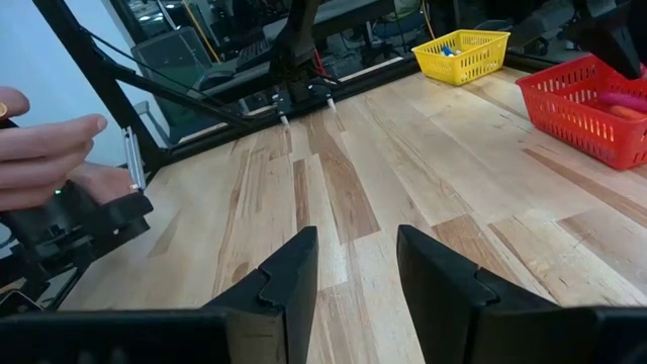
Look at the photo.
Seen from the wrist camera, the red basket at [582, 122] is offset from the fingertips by 9.0 inches to the right.
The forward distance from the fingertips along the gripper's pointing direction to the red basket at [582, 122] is 8.3 inches.
